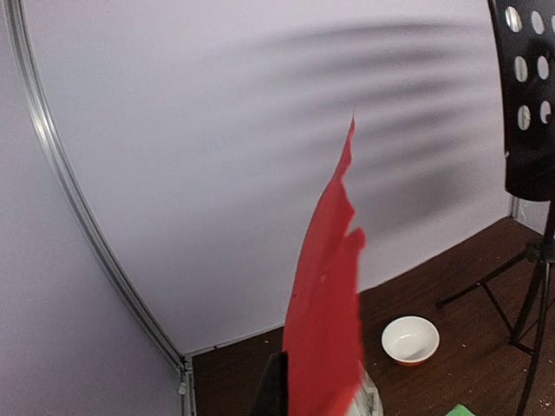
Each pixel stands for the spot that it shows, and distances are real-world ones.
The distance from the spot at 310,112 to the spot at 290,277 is 37.5 cm.
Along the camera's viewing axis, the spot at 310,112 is 54.9 cm out.
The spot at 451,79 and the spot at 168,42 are 64.7 cm apart.
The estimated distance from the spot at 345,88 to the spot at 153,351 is 73.3 cm.
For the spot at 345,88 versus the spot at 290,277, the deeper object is the spot at 290,277.
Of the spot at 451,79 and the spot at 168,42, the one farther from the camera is the spot at 451,79.
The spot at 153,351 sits 60.3 cm from the camera.
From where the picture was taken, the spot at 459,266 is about 70.9 cm away.
